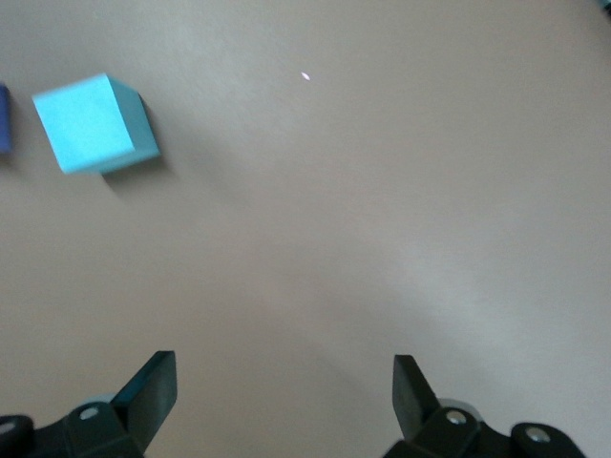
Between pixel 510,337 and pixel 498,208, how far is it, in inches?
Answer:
around 5.5 in
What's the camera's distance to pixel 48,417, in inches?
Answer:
around 15.1 in
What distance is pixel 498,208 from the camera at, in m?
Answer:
around 0.369 m
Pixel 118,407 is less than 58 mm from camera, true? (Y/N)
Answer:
N
